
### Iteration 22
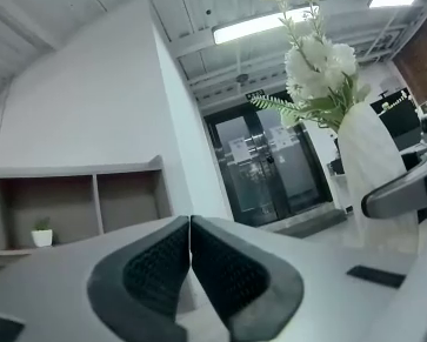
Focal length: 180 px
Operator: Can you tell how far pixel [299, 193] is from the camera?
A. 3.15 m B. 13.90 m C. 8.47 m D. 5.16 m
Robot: A.

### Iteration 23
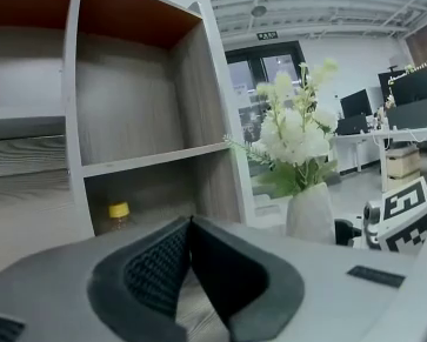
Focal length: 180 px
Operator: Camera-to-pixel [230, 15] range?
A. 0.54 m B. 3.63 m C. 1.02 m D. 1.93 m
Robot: D.
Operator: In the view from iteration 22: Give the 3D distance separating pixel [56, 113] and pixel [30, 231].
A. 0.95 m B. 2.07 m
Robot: A.
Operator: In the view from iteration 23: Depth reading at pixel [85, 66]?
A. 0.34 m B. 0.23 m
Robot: B.

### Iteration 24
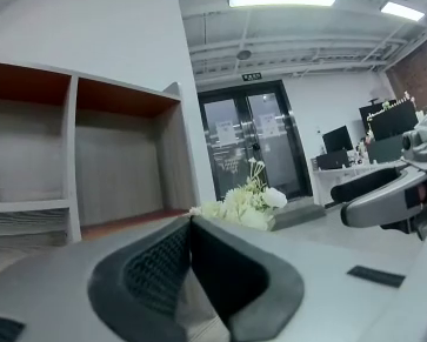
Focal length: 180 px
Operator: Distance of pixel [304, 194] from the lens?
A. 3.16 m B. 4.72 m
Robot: A.
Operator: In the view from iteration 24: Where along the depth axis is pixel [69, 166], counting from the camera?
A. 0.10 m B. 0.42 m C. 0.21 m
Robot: C.
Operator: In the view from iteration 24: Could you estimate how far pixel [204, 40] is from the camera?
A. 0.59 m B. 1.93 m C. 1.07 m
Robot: B.
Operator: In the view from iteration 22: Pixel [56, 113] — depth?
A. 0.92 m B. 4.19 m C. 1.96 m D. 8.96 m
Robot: A.
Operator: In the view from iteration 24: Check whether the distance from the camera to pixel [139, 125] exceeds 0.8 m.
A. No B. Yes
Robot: A.
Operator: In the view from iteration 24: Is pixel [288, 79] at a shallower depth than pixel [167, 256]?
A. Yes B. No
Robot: B.
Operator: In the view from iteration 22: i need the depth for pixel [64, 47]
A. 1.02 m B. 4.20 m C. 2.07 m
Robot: A.
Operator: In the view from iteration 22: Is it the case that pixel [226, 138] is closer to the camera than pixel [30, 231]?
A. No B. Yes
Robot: A.
